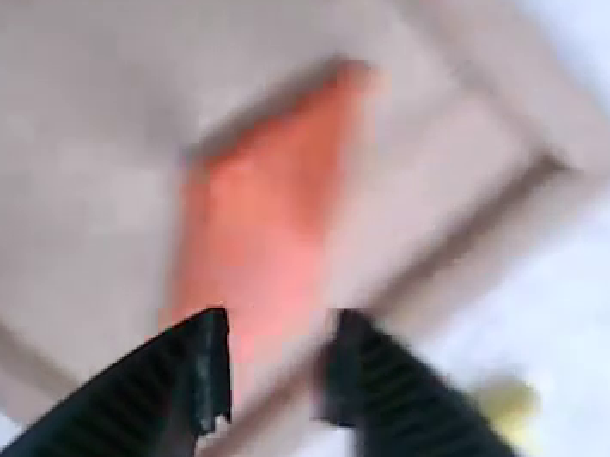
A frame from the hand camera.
quick check: pixel 365,2 or pixel 536,294 closer to cam? Answer: Pixel 365,2.
Estimate the distance from the camera to pixel 79,191. Report lengths in centimeters. Roughly is fine. Answer: Around 14 centimetres.
From the viewpoint of this shot, is pixel 432,62 under 32 centimetres away? Answer: Yes.
Is distance camera to pixel 437,260 smaller than 10 centimetres? Answer: No.
